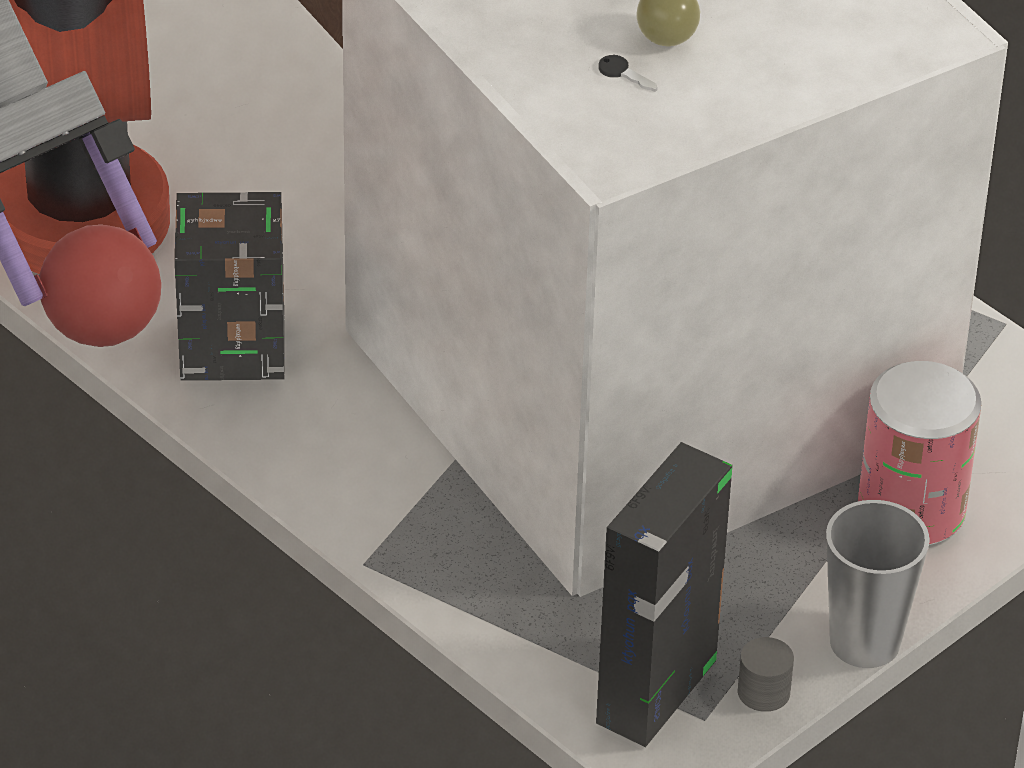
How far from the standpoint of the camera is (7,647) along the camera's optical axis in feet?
12.46

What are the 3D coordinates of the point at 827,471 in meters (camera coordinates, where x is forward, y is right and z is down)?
(2.719, 0.216, 0.060)

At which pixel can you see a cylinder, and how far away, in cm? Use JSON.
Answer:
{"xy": [765, 674], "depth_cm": 256.1}

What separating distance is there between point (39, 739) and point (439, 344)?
1.15 metres

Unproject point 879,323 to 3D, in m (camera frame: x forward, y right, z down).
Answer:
(2.646, 0.244, -0.040)

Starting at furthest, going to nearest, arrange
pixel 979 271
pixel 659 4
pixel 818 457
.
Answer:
1. pixel 979 271
2. pixel 818 457
3. pixel 659 4

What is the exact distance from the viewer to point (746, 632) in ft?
8.64

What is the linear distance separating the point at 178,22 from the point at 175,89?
0.08 metres

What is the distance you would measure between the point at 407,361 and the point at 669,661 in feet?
1.13

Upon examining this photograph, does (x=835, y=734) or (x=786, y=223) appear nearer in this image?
(x=786, y=223)

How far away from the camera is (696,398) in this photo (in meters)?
2.59

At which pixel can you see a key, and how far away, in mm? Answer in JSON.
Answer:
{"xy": [622, 69], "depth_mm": 2508}

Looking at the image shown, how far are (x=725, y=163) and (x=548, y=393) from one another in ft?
0.69

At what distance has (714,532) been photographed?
2508 mm

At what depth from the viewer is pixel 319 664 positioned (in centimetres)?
379.0

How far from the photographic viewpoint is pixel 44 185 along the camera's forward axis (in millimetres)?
2849

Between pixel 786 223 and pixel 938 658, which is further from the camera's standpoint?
pixel 938 658

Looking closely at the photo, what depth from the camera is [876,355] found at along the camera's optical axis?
2667mm

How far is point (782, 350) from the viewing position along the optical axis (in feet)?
8.55
